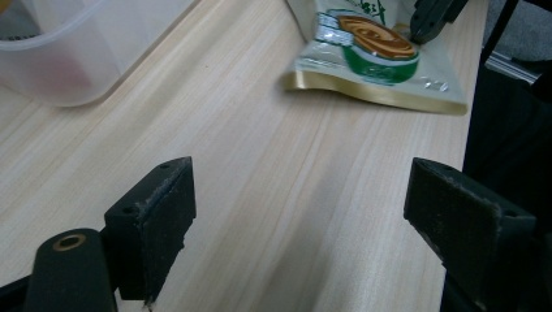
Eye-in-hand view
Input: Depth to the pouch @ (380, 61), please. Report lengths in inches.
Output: 7
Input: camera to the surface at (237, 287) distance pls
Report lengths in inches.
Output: 5
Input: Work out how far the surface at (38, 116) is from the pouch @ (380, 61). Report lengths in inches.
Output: 8
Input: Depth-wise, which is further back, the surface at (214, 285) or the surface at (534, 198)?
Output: surface at (534, 198)
